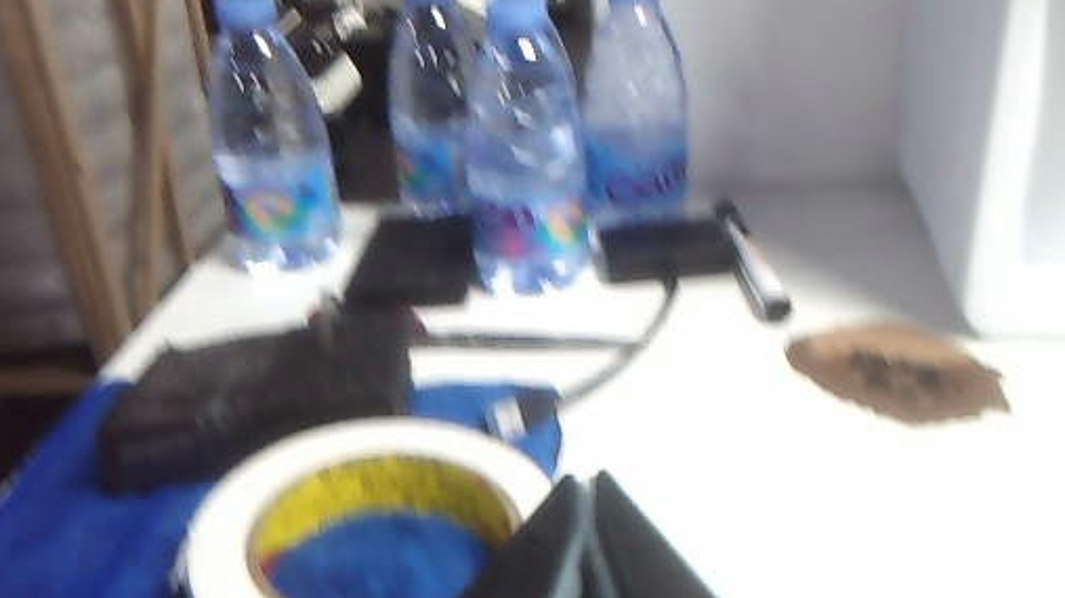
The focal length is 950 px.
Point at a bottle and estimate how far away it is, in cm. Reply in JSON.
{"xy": [267, 133], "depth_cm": 56.1}
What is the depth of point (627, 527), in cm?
8.7
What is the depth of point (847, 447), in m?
0.398
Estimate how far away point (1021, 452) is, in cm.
38.6
